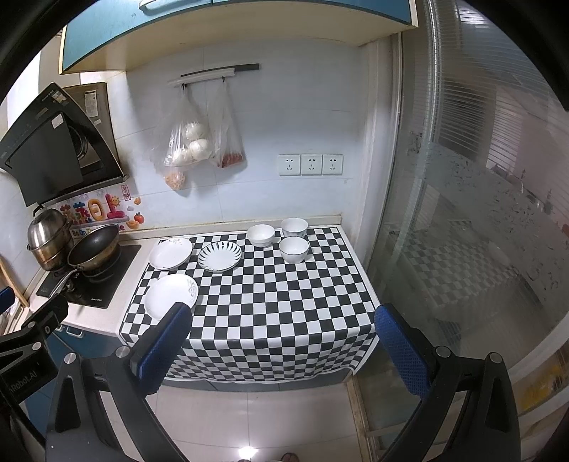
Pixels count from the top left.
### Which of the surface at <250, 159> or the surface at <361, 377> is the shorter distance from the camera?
Between the surface at <250, 159> and the surface at <361, 377>, the one closer to the camera is the surface at <250, 159>.

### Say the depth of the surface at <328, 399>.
The camera is separated from the surface at <328, 399> by 107.2 centimetres.

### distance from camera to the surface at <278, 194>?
Measured from the camera, the surface at <278, 194> is 98.7 centimetres away.

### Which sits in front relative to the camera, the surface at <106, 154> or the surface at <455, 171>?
The surface at <106, 154> and the surface at <455, 171> differ in depth, and the closer of them is the surface at <455, 171>.

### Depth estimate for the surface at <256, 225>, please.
Measured from the camera, the surface at <256, 225> is 103.2 centimetres away.

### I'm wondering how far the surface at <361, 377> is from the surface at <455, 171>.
Between the surface at <455, 171> and the surface at <361, 377>, the distance is 114.7 centimetres.

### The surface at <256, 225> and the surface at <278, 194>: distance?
In the real scene, the surface at <256, 225> and the surface at <278, 194> are separated by 18.2 centimetres, point to point.

